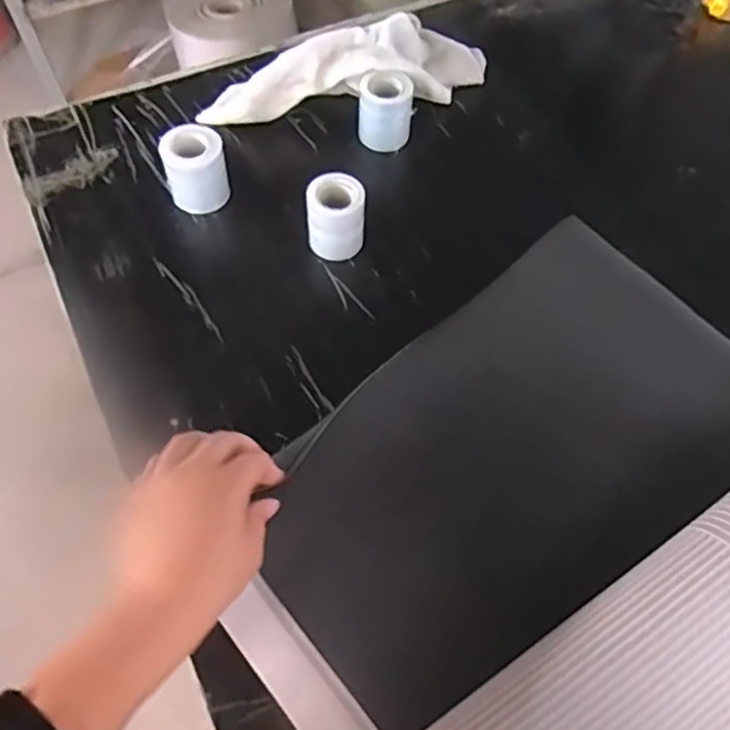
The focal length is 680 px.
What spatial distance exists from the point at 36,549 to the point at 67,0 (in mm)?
1398

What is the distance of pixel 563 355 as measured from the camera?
1.871ft

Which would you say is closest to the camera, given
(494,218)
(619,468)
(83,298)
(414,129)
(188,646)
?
(188,646)

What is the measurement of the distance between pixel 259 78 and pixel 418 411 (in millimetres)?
412

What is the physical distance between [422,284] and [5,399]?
122.8 cm

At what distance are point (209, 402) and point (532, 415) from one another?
0.274m

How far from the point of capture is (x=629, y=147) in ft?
2.504

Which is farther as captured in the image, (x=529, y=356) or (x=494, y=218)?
(x=494, y=218)

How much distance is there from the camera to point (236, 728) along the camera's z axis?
1.542 ft

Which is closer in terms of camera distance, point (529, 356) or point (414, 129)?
point (529, 356)

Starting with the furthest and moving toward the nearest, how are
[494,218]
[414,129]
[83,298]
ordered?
[414,129] > [494,218] > [83,298]

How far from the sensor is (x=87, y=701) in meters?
0.337

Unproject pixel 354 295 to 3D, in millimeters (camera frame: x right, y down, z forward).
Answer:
(-10, -67, 655)

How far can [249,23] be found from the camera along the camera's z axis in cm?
176.0

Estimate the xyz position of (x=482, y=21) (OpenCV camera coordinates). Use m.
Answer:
(0.150, -0.439, 0.863)

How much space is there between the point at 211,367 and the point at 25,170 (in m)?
0.323

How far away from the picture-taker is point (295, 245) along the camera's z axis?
0.691 m

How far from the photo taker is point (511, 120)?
2.559ft

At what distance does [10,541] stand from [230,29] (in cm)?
134.6

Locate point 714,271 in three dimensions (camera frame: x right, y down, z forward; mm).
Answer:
(360, -97, 696)

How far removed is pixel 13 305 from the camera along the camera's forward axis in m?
1.652

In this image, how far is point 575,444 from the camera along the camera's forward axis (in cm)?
55.0
